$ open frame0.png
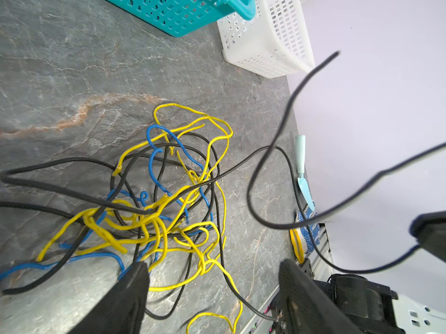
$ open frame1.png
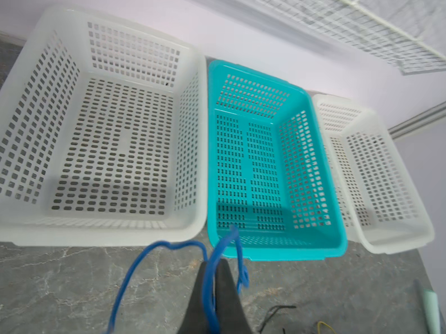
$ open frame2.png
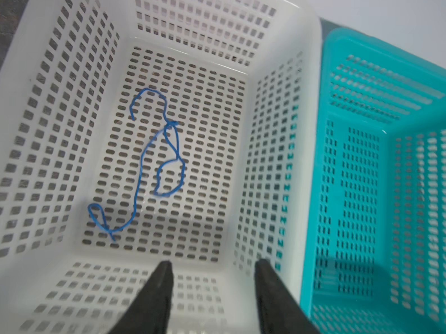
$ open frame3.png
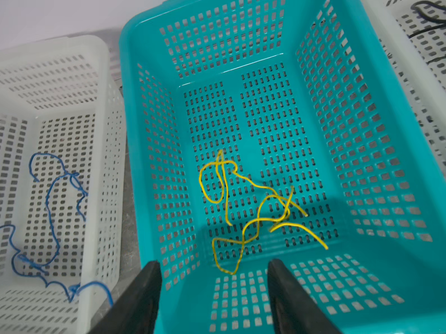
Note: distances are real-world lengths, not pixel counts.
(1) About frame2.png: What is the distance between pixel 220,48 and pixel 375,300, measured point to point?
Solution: Around 42.8 centimetres.
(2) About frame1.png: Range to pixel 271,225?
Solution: Maybe 42.0 centimetres.
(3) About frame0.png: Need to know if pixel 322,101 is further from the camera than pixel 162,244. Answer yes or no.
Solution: Yes
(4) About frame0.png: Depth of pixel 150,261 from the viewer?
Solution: Looks like 18.4 centimetres.
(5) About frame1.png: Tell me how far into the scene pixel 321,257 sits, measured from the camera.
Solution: Around 31.8 centimetres.
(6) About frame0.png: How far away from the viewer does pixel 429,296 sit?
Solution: 55.3 centimetres from the camera.
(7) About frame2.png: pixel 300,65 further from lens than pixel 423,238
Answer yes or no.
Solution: No
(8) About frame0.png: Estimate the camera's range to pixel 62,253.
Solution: About 13.5 centimetres.
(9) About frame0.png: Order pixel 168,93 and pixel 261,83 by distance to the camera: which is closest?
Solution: Should be pixel 168,93.
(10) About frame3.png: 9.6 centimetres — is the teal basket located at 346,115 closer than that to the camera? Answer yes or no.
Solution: No
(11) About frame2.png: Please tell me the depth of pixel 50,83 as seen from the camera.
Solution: Roughly 16.1 centimetres from the viewpoint.
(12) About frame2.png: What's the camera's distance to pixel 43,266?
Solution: The camera is 17.2 centimetres from pixel 43,266.
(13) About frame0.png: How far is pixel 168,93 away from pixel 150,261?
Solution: I get 18.4 centimetres.
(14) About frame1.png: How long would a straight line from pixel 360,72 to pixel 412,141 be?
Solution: About 38.2 centimetres apart.
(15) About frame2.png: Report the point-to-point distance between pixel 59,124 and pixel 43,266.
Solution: roughly 13.0 centimetres
